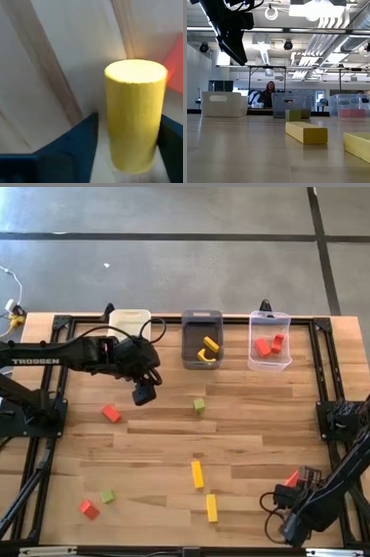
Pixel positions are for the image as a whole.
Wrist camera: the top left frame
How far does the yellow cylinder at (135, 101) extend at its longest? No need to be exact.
64 mm
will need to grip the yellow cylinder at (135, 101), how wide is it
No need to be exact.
27 mm
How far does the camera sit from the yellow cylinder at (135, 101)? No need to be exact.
72 mm
